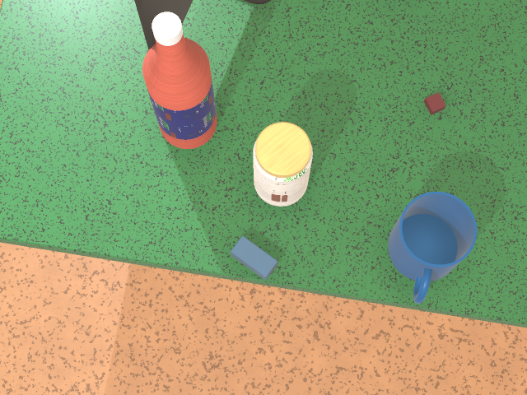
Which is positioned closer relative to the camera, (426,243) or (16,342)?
(426,243)

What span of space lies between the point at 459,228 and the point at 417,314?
78.5 centimetres

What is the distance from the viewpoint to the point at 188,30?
1.310m

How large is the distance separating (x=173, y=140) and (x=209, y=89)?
0.453 ft

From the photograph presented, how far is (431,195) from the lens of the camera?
1.152m

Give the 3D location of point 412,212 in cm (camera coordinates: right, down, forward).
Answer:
(18.7, 1.9, 122.6)

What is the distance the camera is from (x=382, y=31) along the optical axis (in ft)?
4.300

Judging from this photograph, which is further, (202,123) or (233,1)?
(233,1)

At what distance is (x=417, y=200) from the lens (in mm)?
1153

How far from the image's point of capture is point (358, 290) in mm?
1224

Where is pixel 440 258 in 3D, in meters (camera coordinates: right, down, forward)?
(0.222, 0.077, 1.231)

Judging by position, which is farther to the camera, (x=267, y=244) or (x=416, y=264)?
(x=267, y=244)

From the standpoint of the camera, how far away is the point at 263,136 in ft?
3.677

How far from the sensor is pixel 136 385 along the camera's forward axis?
1929mm

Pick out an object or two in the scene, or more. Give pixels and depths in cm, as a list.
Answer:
- block [254,257]: 120.7 cm
- bottle [179,85]: 107.1 cm

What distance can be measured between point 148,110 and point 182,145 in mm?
72

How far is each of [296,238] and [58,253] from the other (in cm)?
88.5

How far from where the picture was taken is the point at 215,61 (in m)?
1.300
